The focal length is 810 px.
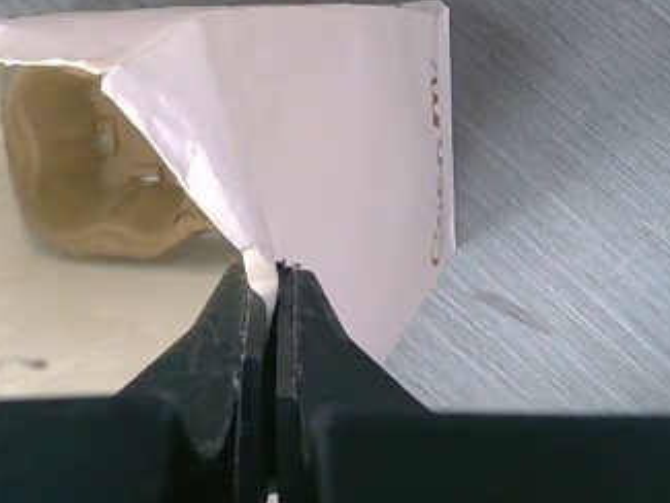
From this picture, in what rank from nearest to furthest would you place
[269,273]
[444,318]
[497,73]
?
[269,273] → [497,73] → [444,318]

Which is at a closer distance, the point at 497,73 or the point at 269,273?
the point at 269,273

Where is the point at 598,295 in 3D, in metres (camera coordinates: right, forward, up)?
(0.117, 0.367, -0.019)

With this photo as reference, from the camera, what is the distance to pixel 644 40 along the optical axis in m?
0.33

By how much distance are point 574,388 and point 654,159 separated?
0.11 m

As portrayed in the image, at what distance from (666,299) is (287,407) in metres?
0.31

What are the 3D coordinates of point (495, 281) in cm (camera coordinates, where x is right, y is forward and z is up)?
(7.4, 37.9, -1.3)

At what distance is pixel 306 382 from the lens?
91mm

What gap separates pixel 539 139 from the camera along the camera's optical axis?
35.4cm

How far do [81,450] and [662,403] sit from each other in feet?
1.24

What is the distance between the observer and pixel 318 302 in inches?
4.78

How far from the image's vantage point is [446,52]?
348 mm

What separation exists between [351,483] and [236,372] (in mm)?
57

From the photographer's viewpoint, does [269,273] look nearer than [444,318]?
Yes

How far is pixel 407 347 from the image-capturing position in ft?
1.33

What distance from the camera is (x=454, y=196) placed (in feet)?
1.22

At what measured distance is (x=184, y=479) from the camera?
0.142 feet

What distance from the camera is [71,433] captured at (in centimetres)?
3.4

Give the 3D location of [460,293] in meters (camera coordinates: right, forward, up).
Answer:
(0.059, 0.387, -0.019)

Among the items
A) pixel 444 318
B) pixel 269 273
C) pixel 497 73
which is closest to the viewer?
pixel 269 273

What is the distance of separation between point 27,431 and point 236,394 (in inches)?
2.01
